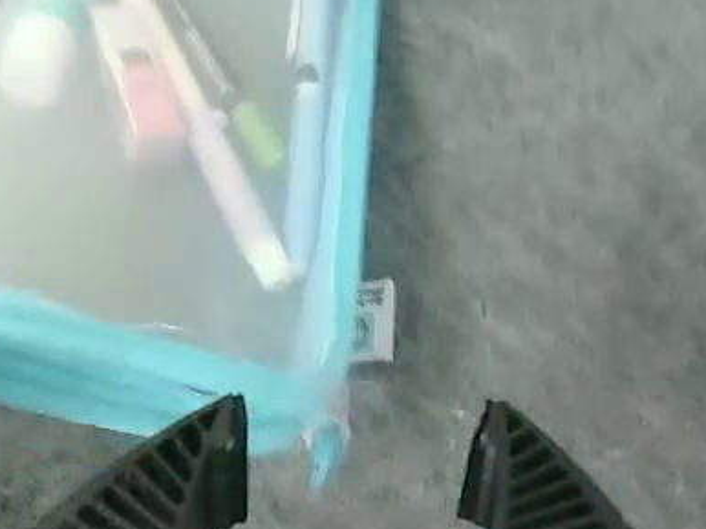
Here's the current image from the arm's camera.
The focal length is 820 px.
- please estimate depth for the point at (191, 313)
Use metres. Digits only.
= 0.235
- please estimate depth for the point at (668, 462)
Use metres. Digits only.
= 0.305
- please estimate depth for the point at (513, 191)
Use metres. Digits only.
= 0.313
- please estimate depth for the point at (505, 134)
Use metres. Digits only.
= 0.315
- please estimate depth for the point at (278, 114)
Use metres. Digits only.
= 0.281
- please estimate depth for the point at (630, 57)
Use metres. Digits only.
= 0.322
